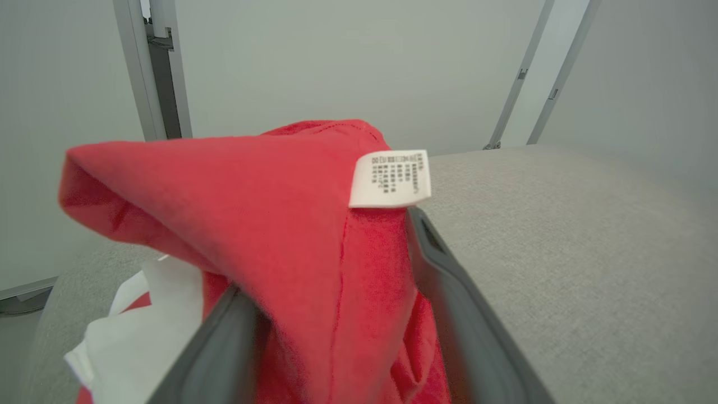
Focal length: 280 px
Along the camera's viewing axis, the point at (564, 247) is 268 millimeters out.
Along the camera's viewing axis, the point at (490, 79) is 906 millimeters out.
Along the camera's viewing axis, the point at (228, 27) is 450 millimeters out.
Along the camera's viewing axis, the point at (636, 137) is 604 millimeters out.
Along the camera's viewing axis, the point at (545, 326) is 185 millimeters out.
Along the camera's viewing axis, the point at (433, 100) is 804 millimeters out.
